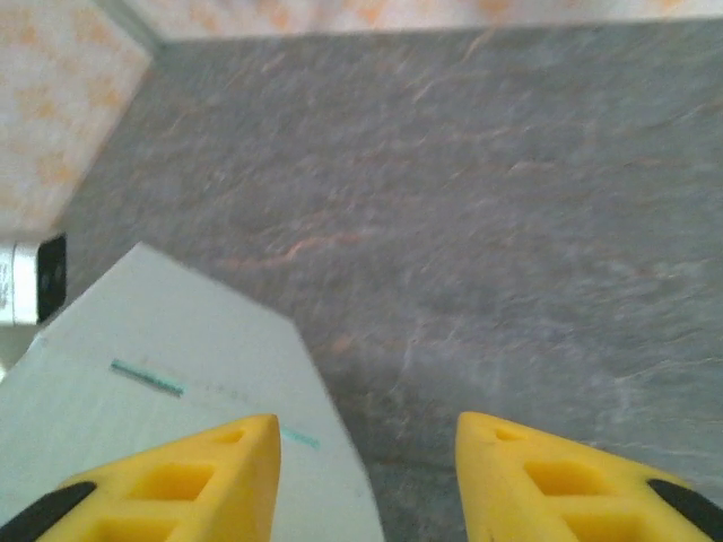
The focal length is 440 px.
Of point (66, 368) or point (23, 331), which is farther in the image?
point (23, 331)

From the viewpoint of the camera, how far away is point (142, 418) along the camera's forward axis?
12.3 cm

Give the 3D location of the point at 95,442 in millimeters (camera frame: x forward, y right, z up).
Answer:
(115, -71, -46)

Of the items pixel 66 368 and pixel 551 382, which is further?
pixel 551 382

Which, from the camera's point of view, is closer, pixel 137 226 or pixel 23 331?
pixel 23 331

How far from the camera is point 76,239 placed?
61.7cm

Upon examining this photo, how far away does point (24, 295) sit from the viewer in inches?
8.29

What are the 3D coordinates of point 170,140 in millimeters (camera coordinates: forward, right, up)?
(608, -272, 176)

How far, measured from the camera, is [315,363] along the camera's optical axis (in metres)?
0.378

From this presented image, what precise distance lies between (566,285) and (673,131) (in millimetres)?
141

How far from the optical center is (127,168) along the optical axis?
630mm

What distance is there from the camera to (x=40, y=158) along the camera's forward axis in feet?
2.127

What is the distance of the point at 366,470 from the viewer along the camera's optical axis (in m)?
0.326

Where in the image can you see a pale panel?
[171, 374]

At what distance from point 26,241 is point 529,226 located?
1.047 ft

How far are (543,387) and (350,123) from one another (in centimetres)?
32.1

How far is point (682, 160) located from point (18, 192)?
801 mm

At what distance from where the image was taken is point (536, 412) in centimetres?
29.2
